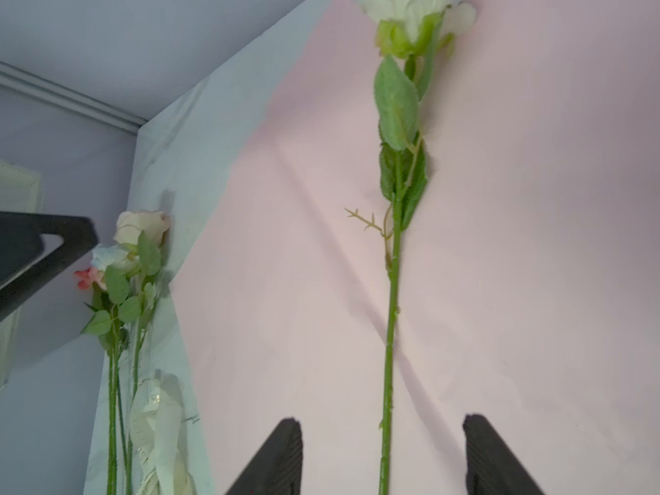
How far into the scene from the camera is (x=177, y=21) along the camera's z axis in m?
0.46

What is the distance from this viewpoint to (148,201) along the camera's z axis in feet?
2.08

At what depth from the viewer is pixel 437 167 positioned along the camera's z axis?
21.6cm

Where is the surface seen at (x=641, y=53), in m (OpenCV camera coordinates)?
(0.154, -0.090, 0.140)

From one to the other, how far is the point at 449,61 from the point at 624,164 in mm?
130

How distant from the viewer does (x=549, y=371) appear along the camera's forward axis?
0.501 feet

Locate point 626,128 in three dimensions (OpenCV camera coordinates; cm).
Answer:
(14.6, -5.5, 14.1)

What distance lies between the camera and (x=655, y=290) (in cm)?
12.7

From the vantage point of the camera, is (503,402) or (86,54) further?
(86,54)

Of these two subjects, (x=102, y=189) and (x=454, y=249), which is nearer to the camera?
(x=454, y=249)

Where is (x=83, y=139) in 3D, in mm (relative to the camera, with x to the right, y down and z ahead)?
(-467, -196, 715)

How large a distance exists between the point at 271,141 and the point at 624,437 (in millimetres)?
360

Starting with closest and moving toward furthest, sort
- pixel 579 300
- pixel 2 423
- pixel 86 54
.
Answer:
1. pixel 579 300
2. pixel 86 54
3. pixel 2 423

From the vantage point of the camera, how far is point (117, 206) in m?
0.74

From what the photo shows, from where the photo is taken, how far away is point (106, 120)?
722 mm

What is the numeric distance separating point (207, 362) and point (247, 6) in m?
0.39

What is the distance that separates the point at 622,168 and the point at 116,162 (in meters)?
0.84

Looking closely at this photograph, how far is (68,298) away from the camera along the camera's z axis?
0.69 meters

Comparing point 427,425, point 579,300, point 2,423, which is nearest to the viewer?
point 579,300

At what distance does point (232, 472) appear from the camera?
337 millimetres

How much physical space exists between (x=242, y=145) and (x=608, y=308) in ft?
1.28

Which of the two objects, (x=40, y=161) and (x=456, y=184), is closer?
(x=456, y=184)

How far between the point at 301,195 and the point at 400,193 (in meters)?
0.12
